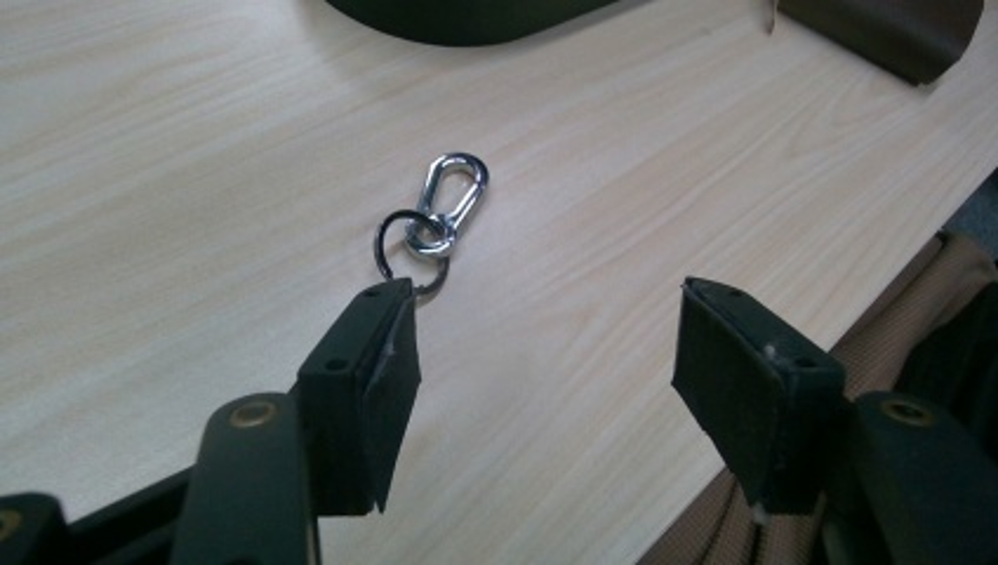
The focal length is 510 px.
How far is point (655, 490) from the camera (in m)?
0.167
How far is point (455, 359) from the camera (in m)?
0.172
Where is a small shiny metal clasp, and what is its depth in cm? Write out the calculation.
Location: (467, 163)
Edges: (423, 196), (469, 215)
Apparent size = √((469 − 423)² + (215 − 196)²) = 50 px
Actual size ≈ 1.8 cm
Depth = focal length × actual size / apparent size = 510 × 1.8 / 50 = 18.4 cm
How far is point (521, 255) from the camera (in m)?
0.193
